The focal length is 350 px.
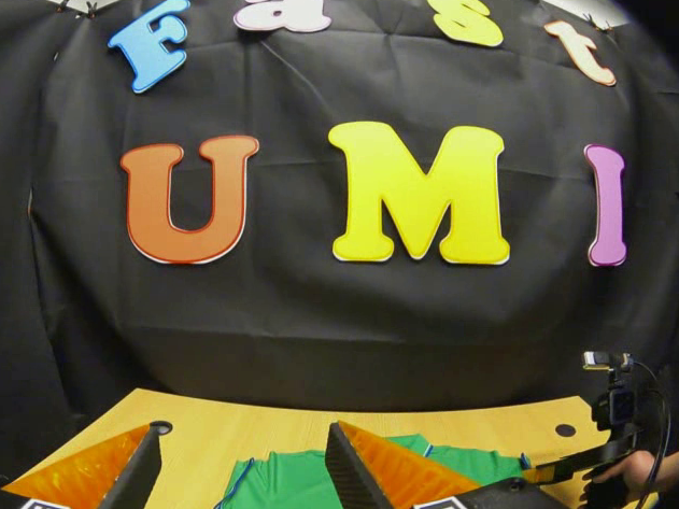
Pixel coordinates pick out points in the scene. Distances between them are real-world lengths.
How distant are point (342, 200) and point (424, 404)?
1.569ft

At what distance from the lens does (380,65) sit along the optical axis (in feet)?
2.061

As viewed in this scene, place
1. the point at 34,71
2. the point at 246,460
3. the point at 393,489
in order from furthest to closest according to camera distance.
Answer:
the point at 34,71 > the point at 246,460 > the point at 393,489

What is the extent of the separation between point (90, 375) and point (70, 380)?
0.061 meters

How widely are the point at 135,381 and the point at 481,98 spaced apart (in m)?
1.052

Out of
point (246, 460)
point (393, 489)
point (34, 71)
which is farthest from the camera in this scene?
point (34, 71)

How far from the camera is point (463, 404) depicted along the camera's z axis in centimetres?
62.9

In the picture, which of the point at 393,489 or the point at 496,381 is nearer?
the point at 393,489

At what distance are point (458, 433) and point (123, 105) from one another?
107.3 cm

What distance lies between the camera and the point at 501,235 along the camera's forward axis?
61.5 centimetres

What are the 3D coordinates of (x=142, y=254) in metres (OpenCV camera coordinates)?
(-0.400, -0.008, 0.624)

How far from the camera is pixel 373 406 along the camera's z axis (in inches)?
24.70

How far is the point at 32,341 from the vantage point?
19.97 inches

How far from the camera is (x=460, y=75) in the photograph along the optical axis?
62.7 centimetres

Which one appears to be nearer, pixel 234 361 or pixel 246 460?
pixel 246 460

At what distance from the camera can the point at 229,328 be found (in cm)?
62.1

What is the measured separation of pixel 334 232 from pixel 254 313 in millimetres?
227

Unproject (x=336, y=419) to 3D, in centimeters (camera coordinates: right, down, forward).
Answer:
(0.9, 34.8, 58.4)

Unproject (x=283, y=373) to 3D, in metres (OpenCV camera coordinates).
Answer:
(-0.101, 0.261, 0.622)

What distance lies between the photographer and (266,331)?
0.621 meters

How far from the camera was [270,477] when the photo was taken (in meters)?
0.388

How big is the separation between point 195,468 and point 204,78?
86.3 cm

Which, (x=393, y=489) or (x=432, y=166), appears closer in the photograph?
(x=393, y=489)
